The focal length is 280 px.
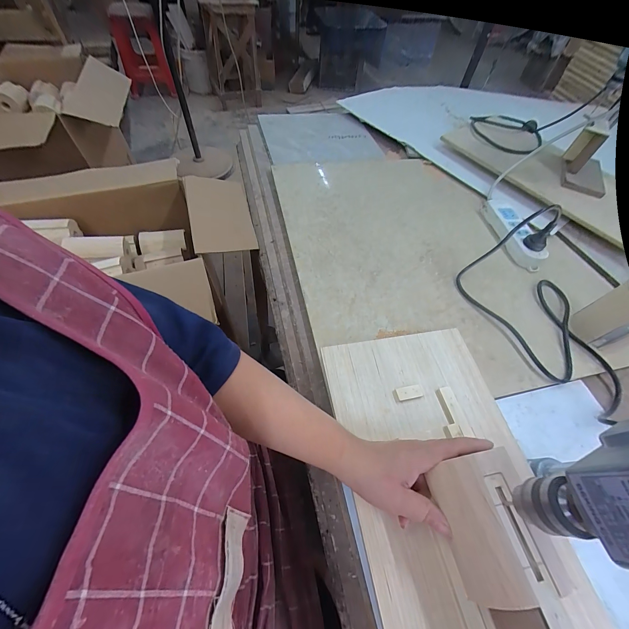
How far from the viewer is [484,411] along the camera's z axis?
363 millimetres

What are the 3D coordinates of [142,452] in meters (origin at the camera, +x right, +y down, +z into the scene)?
(-0.091, 0.073, 0.149)

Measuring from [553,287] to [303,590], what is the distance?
0.618 meters

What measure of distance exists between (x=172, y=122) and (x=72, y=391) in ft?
8.231

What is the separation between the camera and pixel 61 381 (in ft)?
0.450

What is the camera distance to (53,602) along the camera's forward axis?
0.104m

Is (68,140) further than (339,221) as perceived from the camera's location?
Yes

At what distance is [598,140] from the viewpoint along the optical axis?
0.574 meters

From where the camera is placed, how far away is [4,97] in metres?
0.932

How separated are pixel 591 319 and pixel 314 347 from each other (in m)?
0.454

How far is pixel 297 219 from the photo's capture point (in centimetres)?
56.2

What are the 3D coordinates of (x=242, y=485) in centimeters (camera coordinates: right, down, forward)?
(-5.5, 13.1, 21.7)

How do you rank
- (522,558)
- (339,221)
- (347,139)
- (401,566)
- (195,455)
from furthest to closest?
(347,139), (339,221), (401,566), (522,558), (195,455)

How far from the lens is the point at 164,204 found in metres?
0.662

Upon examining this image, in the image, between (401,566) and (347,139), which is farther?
(347,139)

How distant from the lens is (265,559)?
0.336 m

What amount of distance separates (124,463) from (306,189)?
597mm

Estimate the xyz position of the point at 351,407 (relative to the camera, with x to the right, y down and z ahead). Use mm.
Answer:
(45, 113, 342)

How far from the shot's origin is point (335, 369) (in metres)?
0.375

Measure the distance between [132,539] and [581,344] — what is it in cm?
61.5

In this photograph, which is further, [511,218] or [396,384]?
[511,218]

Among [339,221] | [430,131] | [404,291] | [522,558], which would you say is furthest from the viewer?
[430,131]

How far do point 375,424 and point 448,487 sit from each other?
0.102 meters
